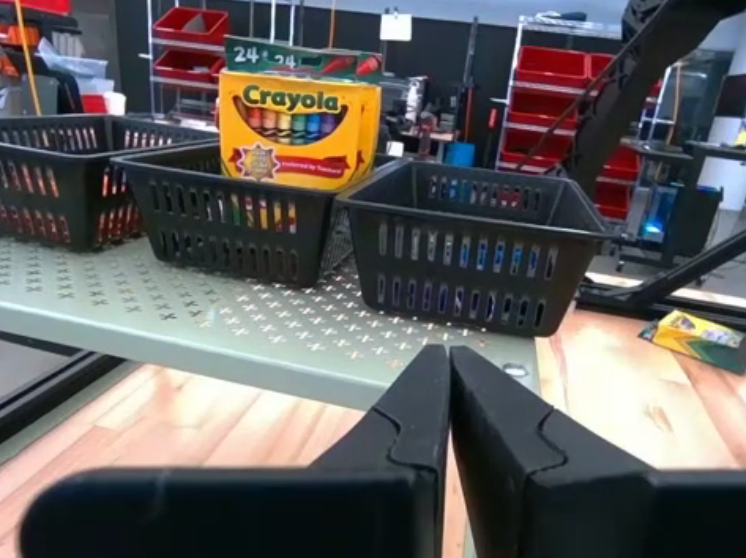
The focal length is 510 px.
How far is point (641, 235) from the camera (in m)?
3.719
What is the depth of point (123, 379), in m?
0.427
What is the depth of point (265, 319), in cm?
21.8
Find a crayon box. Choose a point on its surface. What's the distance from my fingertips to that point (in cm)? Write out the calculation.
Where the fingertips would meet: at (450, 373), depth: about 11.0 cm
Crayon box: at (298, 122), depth: about 26.7 cm
Forward = object depth - fingertip depth = 26.7 - 11.0 = 15.7 cm
Right of the fingertips: about -6.5 cm
Down from the fingertips: about -10.4 cm
Total distance = sqrt(forward^2 + right^2 + down^2) = sqrt(15.7^2 + (-6.5)^2 + (-10.4)^2) = 19.9 cm
